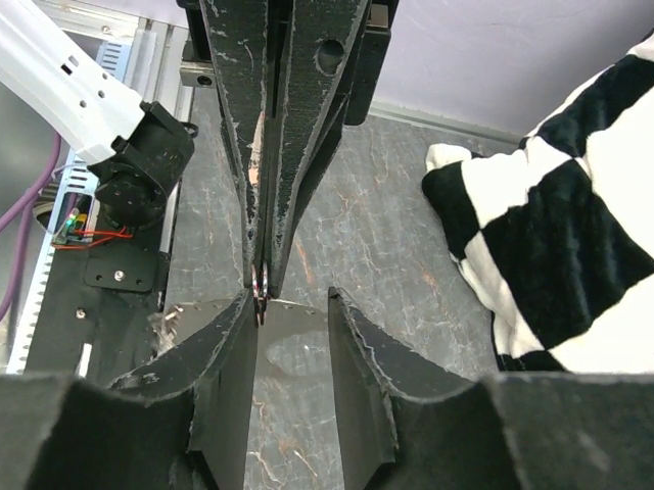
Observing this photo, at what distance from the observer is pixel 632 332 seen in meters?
0.49

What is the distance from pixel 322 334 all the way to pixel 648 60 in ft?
1.58

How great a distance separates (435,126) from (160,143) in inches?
20.49

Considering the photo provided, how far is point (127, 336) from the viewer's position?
434 mm

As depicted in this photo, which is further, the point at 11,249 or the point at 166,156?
the point at 11,249

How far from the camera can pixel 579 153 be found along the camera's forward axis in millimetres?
523

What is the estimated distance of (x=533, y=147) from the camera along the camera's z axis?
0.57 m

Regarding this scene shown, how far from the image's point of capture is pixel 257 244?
144 mm

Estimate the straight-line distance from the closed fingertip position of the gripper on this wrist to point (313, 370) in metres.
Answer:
0.36

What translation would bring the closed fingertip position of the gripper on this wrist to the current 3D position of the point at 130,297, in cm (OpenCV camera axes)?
(-19.5, 3.8, 30.1)

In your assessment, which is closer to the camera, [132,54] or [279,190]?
[279,190]

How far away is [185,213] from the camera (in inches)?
20.30

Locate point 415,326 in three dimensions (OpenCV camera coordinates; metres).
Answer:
(0.110, 0.102, 0.562)

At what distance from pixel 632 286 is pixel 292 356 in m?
0.36

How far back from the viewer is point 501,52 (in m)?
0.70

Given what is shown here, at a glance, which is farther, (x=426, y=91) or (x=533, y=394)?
(x=426, y=91)

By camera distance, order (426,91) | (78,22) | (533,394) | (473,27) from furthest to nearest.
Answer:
(426,91) > (473,27) > (78,22) > (533,394)

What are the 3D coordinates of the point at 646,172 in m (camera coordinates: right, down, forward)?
(0.330, -0.076, 0.477)

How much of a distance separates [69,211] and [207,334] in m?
0.45

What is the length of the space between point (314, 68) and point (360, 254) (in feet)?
1.51

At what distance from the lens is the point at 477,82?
0.75 meters

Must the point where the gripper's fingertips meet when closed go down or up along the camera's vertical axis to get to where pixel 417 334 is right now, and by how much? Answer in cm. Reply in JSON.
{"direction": "down", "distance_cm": 9.4}

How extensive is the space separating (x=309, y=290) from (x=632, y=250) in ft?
1.13

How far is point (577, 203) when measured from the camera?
497 millimetres

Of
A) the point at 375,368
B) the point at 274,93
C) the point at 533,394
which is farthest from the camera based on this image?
the point at 274,93

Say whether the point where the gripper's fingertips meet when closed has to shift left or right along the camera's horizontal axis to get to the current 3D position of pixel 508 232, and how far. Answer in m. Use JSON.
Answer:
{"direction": "right", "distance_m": 0.220}

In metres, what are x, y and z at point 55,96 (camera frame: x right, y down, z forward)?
(-0.207, -0.114, 0.322)
